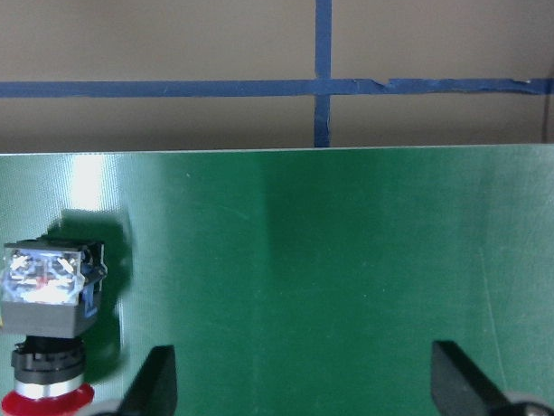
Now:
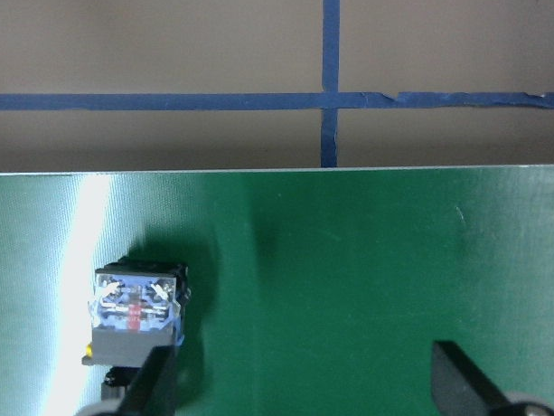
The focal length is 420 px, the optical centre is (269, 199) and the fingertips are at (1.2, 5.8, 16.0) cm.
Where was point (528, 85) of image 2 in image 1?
[514, 71]
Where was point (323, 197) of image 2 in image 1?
[318, 177]
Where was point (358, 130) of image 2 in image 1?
[350, 116]
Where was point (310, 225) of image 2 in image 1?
[307, 205]
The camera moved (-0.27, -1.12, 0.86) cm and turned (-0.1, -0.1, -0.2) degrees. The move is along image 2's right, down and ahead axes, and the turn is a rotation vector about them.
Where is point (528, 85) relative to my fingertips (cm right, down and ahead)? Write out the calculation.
Match in image 1: (514, 71)
Lens distortion: small
With the camera's turn undone = (514, 71) rotated by (0.1, 0.1, 0.2) degrees = (516, 71)
Disparity in y = 71 - 85 = -14 px
Pixels from centre = 71 - 199 = -128 px
Depth = (focal length * move down - pixels from centre * move ahead) / disparity = (420 * (-1.12) - (-128) * 0.86) / (-14) = (-470.4 - (-110.08)) / (-14) = -360.32 / (-14) = 25.7 cm
Right of the camera = (x - centre x) * depth / focal length = (528 - 269) * 25.7 / 420 = 15.8 cm
Down from the camera = (y - centre y) * depth / focal length = (85 - 199) * 25.7 / 420 = -7.0 cm
Offset = (right, down, depth) - fingertips = (15.8, -7.0, 25.7) - (1.2, 5.8, 16.0) = (14.6, -12.8, 9.7) cm
Between the fingers? no
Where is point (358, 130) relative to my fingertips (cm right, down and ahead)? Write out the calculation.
Match in image 1: (350, 116)
Lens distortion: small
With the camera's turn undone = (350, 116) rotated by (0.1, 0.1, 0.2) degrees = (351, 115)
Disparity in y = 115 - 130 = -15 px
Pixels from centre = 115 - 199 = -84 px
Depth = (focal length * move down - pixels from centre * move ahead) / disparity = (420 * (-1.12) - (-84) * 0.86) / (-15) = (-470.4 - (-72.24)) / (-15) = -398.16 / (-15) = 26.5 cm
Right of the camera = (x - centre x) * depth / focal length = (358 - 269) * 26.5 / 420 = 5.6 cm
Down from the camera = (y - centre y) * depth / focal length = (130 - 199) * 26.5 / 420 = -4.4 cm
Offset = (right, down, depth) - fingertips = (5.6, -4.4, 26.5) - (1.2, 5.8, 16.0) = (4.4, -10.2, 10.5) cm
Between the fingers? no
